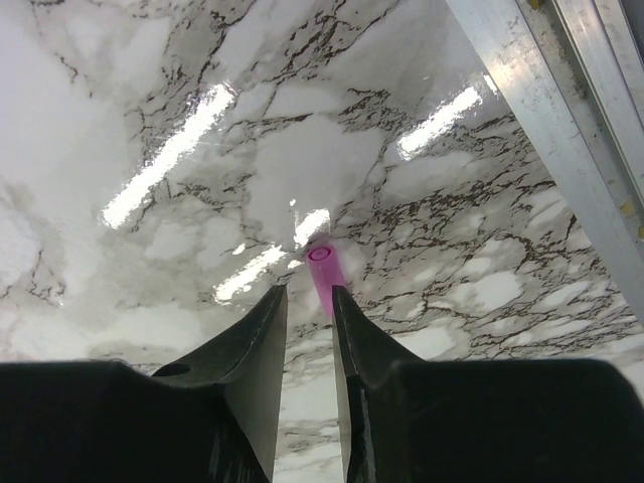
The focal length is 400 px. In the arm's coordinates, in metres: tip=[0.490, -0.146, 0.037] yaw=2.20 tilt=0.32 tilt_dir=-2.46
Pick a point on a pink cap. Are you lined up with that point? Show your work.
Pink cap: pixel (323, 261)
Where the gripper would land: (310, 269)
Offset right in the picture ≈ 0.005 m
Offset up in the picture ≈ 0.005 m
Picture right, in the arm's axes = (cos(yaw), sin(yaw)) = (cos(2.20), sin(2.20)) = (-0.589, 0.808)
Picture up, in the arm's axes = (-sin(yaw), cos(yaw)) = (-0.808, -0.589)
Move = offset right × picture right + offset up × picture up = 0.005 × (-0.589, 0.808) + 0.005 × (-0.808, -0.589) = (-0.007, 0.001) m
Goal = tip + move = (0.490, -0.146) + (-0.007, 0.001) = (0.483, -0.145) m
Length of the move = √((-0.007)² + 0.001²) = 0.007 m
Lined up (within 0.02 m)? 0.007 < 0.02, so yes
